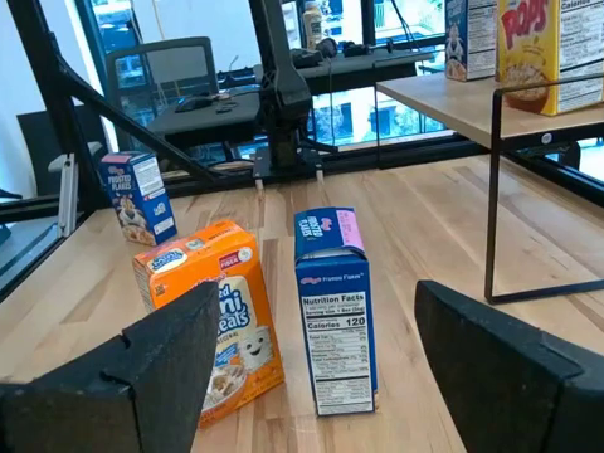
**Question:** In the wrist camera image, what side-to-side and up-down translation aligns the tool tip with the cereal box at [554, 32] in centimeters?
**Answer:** 18.8 right, then 8.6 up

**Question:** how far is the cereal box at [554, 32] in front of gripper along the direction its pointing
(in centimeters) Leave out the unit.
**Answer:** 23.7

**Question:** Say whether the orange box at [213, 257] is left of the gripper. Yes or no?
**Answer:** yes

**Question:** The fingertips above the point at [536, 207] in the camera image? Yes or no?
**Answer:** no

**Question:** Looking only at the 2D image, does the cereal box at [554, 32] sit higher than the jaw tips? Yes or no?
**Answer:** yes

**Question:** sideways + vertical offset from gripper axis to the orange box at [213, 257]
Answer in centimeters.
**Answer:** 5.5 left, then 5.1 down

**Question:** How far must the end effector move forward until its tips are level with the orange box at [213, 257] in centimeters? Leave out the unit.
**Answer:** 13.6

